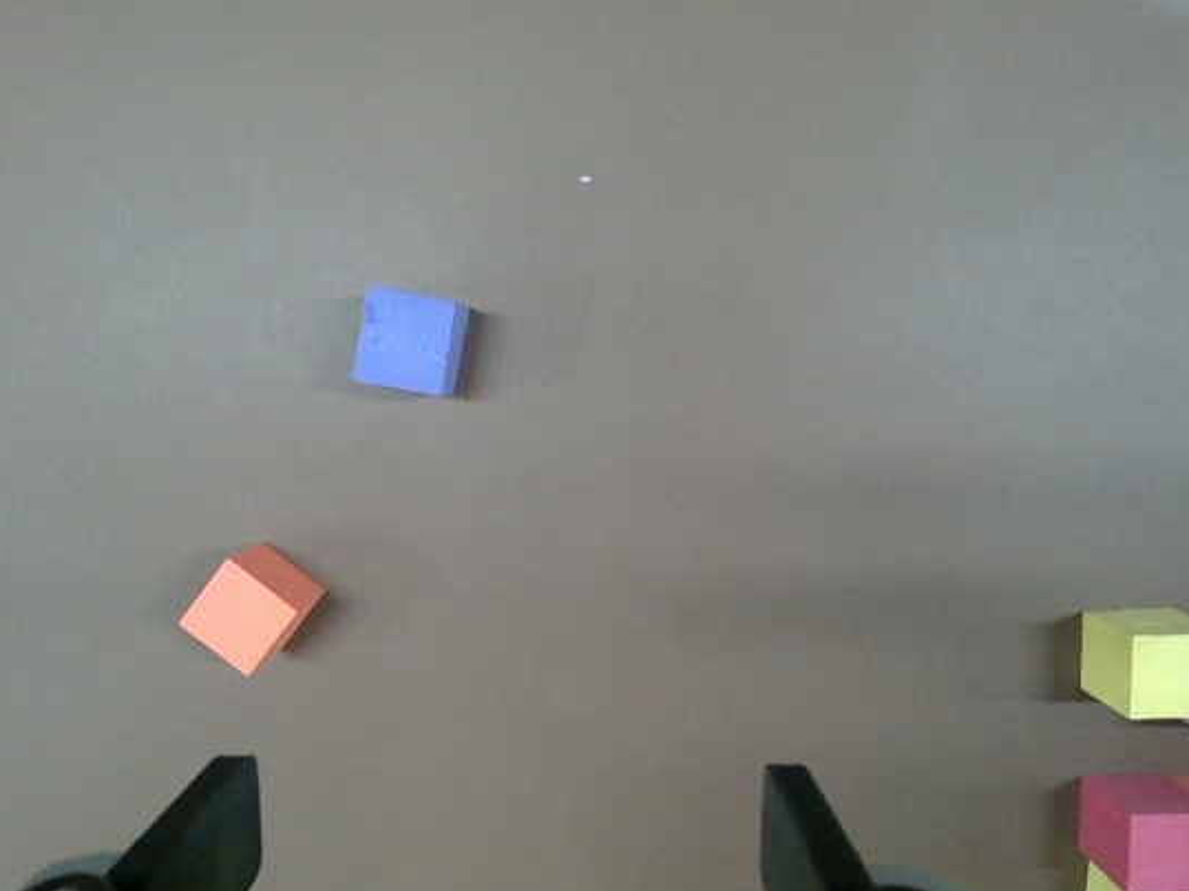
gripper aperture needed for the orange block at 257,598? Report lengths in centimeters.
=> 6
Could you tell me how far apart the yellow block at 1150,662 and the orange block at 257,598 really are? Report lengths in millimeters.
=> 596
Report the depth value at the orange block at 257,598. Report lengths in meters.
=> 0.57
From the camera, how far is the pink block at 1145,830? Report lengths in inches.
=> 23
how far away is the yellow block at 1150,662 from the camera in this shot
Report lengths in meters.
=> 0.56
